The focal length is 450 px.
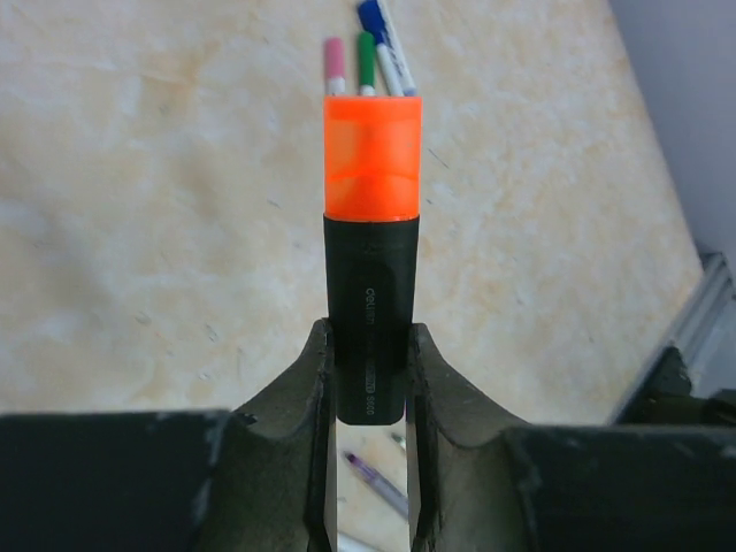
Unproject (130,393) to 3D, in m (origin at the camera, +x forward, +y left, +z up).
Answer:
(0.242, 0.132, -0.064)

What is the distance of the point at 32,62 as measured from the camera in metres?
0.229

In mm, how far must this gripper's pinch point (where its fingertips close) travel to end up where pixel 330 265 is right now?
32

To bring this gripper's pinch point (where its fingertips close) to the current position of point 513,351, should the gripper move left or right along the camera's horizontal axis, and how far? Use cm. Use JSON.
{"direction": "right", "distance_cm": 12.6}

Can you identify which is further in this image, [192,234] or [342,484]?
[342,484]

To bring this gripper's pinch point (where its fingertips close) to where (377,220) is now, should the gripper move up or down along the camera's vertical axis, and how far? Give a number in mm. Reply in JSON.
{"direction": "up", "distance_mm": 34}

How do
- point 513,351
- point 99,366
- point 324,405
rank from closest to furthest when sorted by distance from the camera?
point 324,405 → point 99,366 → point 513,351

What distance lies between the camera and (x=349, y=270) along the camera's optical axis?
128 mm

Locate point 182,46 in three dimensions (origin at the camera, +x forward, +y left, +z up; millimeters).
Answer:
(270, 116, 140)

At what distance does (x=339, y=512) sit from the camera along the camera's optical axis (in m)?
0.303

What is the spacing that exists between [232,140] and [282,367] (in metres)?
0.147

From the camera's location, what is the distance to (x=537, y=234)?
0.437 metres

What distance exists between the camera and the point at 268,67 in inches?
11.77

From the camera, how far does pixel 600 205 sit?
502 mm

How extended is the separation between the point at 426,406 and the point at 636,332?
1.734 feet

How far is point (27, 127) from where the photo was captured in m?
0.226

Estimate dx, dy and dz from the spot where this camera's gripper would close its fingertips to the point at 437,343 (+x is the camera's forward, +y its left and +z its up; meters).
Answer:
(0.211, -0.050, -0.034)

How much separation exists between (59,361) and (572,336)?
42.9 centimetres

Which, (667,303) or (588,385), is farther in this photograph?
(667,303)

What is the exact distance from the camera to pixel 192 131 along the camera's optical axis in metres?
0.269

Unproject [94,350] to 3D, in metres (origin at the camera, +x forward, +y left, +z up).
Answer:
(0.234, 0.147, -0.039)

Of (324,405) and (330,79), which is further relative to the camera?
(330,79)

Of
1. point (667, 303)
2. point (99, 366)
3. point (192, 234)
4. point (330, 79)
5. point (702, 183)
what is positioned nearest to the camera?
point (99, 366)

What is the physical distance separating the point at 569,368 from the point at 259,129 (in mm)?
366

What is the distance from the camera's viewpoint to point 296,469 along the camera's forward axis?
67 mm

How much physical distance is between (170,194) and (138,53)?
83 mm

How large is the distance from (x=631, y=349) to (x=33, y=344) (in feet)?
1.816
